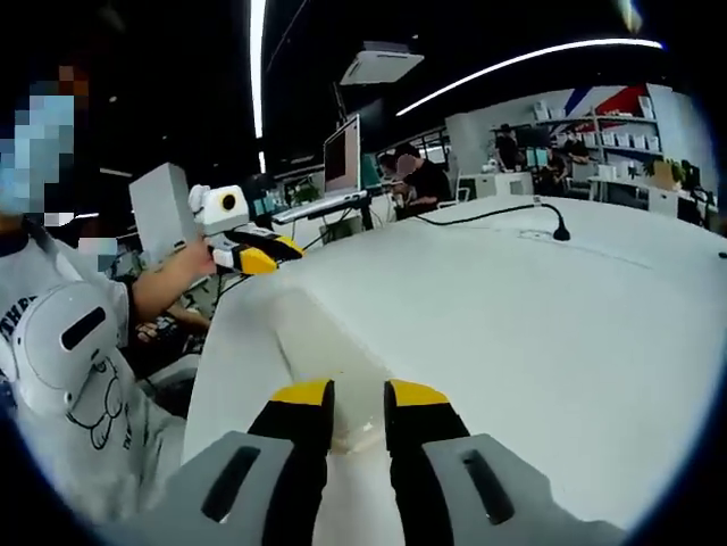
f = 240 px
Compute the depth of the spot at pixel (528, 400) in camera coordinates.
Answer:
About 0.111 m
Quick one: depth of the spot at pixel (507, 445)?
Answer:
About 0.090 m
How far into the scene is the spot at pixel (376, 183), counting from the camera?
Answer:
About 1.793 m
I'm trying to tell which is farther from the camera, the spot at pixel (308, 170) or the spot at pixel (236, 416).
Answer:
The spot at pixel (308, 170)
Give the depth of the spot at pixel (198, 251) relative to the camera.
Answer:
About 0.308 m
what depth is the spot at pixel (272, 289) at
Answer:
About 0.433 m
